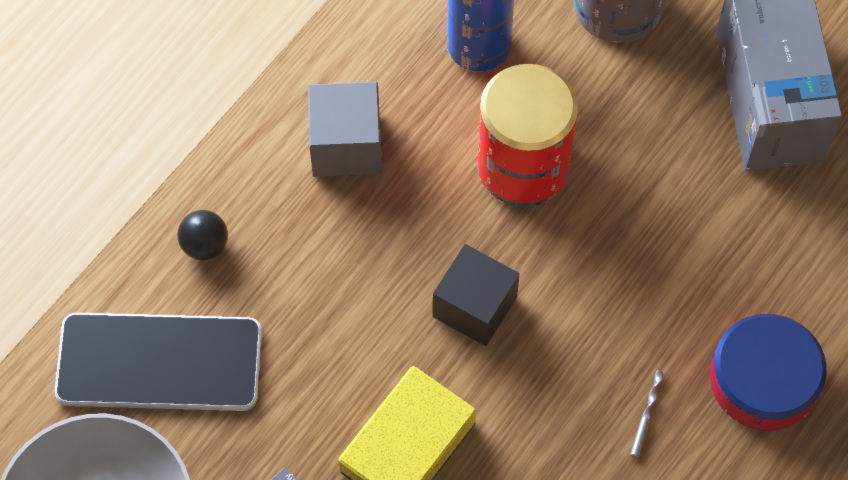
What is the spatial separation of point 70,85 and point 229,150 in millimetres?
777

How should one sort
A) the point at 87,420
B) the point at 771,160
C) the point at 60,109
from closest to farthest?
the point at 87,420 < the point at 771,160 < the point at 60,109

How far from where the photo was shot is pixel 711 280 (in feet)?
5.23

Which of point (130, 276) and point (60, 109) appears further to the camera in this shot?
point (60, 109)

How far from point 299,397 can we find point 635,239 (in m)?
0.29

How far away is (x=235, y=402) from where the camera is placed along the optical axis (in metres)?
1.55

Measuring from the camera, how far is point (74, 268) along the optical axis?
7.459ft

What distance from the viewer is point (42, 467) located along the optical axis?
1.52m

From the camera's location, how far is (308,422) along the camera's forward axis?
5.077ft

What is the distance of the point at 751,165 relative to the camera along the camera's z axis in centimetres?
162.4

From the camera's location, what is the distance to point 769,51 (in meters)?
1.58

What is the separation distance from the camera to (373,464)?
4.925ft

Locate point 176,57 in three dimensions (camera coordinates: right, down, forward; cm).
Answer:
(-29.1, -21.5, 238.2)

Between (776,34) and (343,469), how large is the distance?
1.576 feet

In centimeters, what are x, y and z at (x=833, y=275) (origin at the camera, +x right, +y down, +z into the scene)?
(32.3, 2.8, 159.6)

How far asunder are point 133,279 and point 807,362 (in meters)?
0.53

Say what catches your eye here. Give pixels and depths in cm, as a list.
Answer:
- block (475, 294): 153.8 cm

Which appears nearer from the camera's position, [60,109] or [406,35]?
[406,35]
